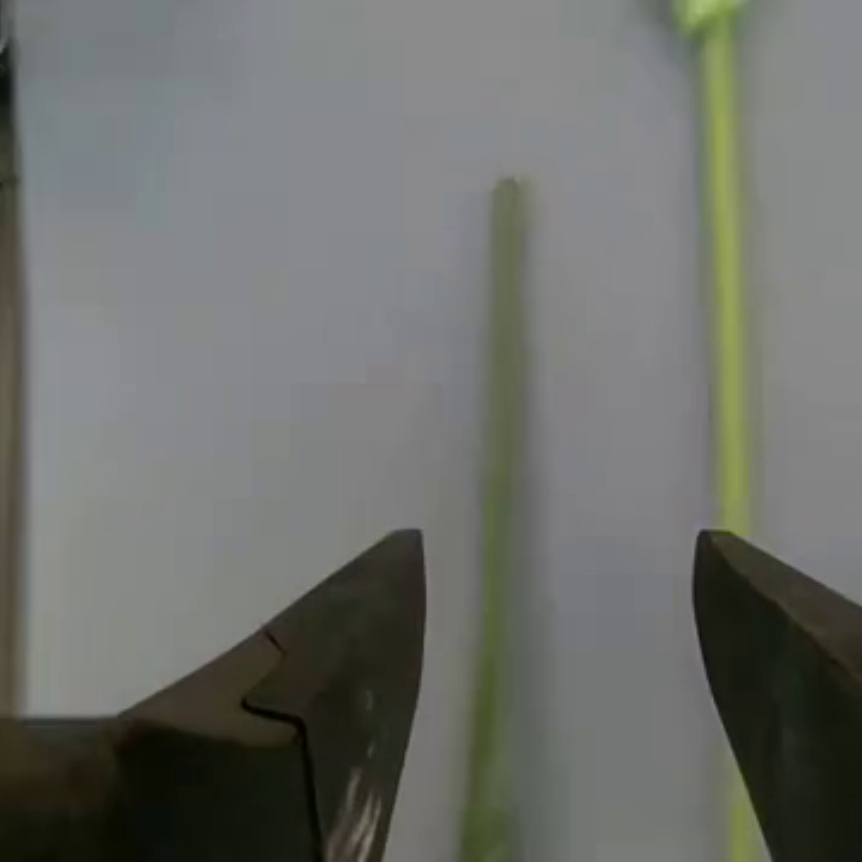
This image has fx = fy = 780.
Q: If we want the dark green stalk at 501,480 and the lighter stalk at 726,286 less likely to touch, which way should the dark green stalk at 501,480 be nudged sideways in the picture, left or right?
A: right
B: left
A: B
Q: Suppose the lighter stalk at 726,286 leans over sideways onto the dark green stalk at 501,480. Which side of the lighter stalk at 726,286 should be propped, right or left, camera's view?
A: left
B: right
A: A
